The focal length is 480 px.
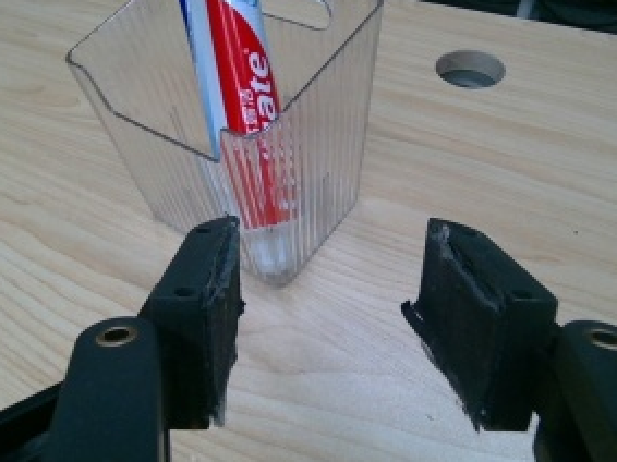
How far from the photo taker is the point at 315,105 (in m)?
0.18

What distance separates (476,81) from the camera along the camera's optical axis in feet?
1.21

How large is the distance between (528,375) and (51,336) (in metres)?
0.23

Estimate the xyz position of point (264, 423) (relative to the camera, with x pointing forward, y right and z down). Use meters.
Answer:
(0.203, -0.019, 0.084)

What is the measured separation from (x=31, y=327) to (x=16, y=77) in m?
0.25

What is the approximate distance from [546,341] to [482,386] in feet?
0.04

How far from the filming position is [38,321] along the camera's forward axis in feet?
0.79

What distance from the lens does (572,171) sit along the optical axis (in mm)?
286

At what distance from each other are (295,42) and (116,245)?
0.15m

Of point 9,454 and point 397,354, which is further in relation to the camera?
point 397,354

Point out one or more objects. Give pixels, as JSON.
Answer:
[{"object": "ribbed clear plastic holder", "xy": [160, 142]}]

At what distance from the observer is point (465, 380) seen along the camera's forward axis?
8.4cm

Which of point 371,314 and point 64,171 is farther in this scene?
point 64,171

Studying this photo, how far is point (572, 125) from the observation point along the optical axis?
0.31 metres

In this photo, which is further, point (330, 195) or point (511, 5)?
point (511, 5)

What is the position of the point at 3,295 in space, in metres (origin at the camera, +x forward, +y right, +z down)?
(0.252, -0.167, 0.035)

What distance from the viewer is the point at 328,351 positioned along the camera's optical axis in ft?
0.73

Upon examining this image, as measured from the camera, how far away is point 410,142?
30.9cm
